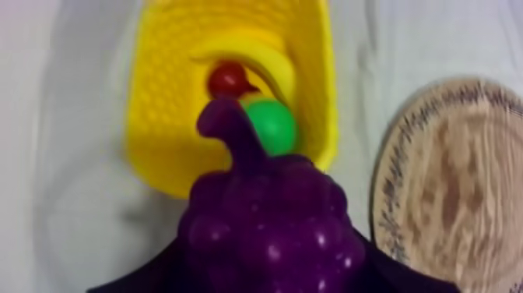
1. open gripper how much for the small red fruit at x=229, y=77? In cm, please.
5.3 cm.
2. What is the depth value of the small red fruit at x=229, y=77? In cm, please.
35.5 cm.
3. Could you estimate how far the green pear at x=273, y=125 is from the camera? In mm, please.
323 mm.
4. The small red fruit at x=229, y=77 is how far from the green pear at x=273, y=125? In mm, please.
86 mm.
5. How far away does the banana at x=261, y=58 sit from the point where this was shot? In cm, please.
37.2 cm.
